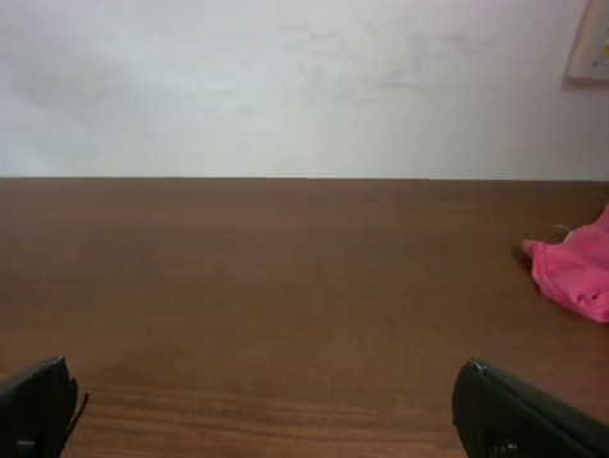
What's the along-axis gap between the gripper tips and the cloth seen at (604, 273)? Roughly is fine.
=> 236 mm
How far left or right should I steer the arm to line up with the cloth seen at (604, 273)? Roughly is fine.
=> 294 mm right
